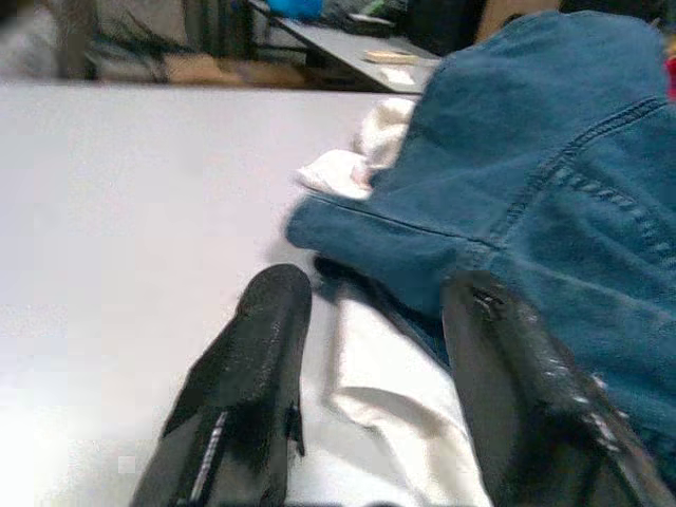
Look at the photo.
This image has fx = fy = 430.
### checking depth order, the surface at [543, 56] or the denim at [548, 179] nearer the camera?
the denim at [548, 179]

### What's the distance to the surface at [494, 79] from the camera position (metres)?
about 0.299 m

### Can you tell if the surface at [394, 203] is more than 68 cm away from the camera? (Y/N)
N

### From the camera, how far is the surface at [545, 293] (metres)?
about 0.210 m

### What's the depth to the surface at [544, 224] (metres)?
about 0.234 m

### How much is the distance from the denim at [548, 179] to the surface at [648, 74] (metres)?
about 0.116 m

